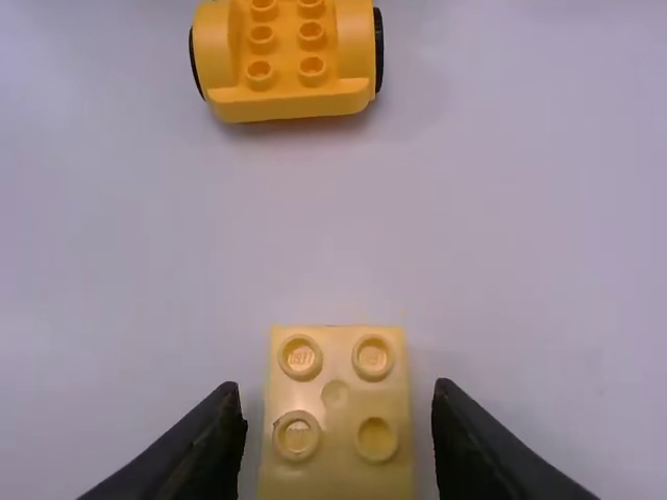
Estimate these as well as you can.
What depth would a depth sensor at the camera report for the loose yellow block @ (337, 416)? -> 8.4 cm.
